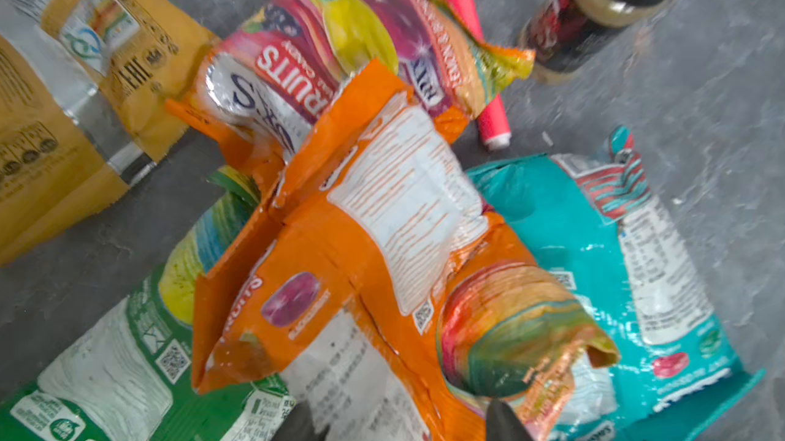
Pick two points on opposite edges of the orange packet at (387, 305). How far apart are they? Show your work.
True size ≈ 13.2 cm
Edges: (262, 203), (548, 437)
Size in pixels = √((548 - 262)² + (437 - 203)²) = 370 px
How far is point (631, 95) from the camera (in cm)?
24.5
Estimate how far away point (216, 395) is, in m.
0.157
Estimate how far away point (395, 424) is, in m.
0.125
